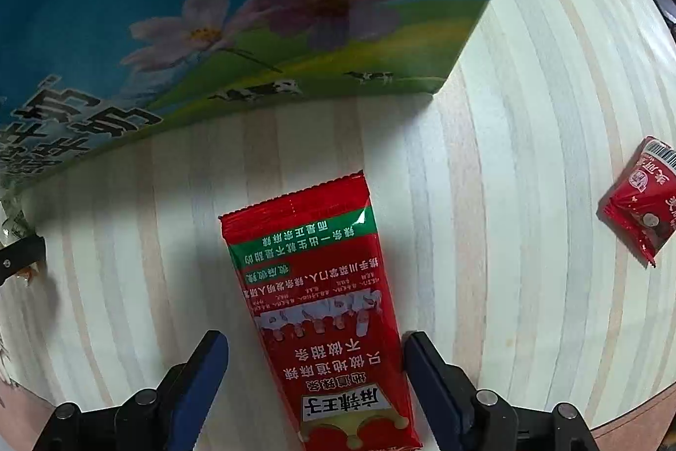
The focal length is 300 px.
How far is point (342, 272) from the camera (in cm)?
10.0
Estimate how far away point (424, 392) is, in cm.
9.0
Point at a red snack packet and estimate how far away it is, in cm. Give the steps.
Position in the image: (307, 258)
Opposite edges: (265, 349), (393, 309)
Size in the image = √((393 − 265)² + (349 − 309)²) = 134 px
True size ≈ 4.9 cm
Distance from the camera = focal length × true size ÷ size in the image = 300 × 4.9 ÷ 134 = 11.0 cm
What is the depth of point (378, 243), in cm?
9.8
